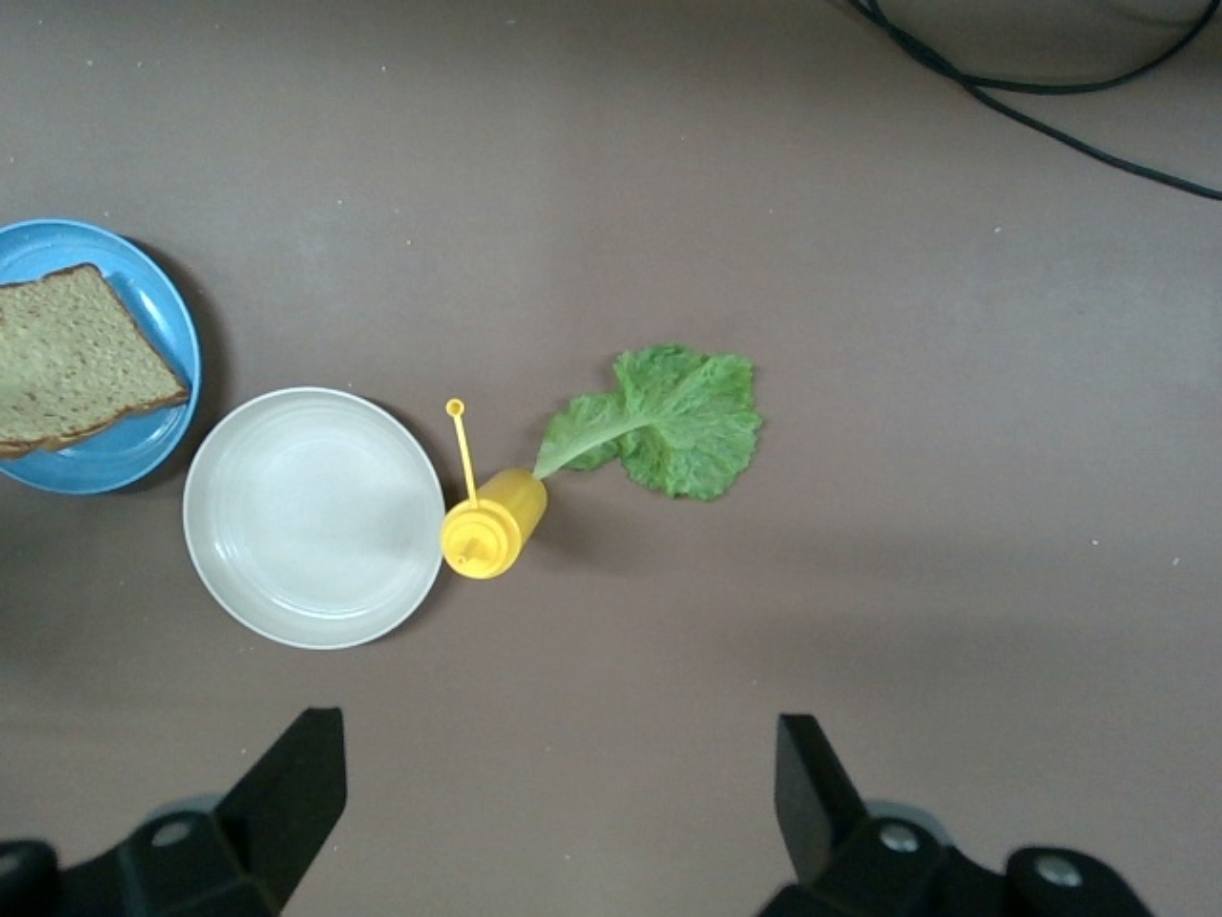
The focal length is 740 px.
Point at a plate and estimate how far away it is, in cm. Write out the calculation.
Position in the image: (312, 501)
Opposite edges: (314, 388), (314, 648)
Apparent size = 648 − 388 = 260 px
Physical size ≈ 19.8 cm
Distance = focal length × physical size ÷ apparent size = 740 × 19.8 ÷ 260 = 56.4 cm
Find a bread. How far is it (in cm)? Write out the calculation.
Position in the image: (83, 367)
Opposite edges: (54, 273), (96, 432)
Apparent size = √((96 − 54)² + (432 − 273)²) = 164 px
Physical size ≈ 11.8 cm
Distance = focal length × physical size ÷ apparent size = 740 × 11.8 ÷ 164 = 53.2 cm
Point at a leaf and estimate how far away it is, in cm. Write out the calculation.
Position in the image: (680, 421)
Opposite edges: (568, 406), (757, 431)
Apparent size = √((757 − 568)² + (431 − 406)²) = 191 px
Physical size ≈ 14.1 cm
Distance = focal length × physical size ÷ apparent size = 740 × 14.1 ÷ 191 = 54.6 cm
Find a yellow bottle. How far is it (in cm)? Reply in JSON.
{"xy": [485, 530], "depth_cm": 41.8}
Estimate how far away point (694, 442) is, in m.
0.545
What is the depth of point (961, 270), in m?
0.542
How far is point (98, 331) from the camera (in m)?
0.532
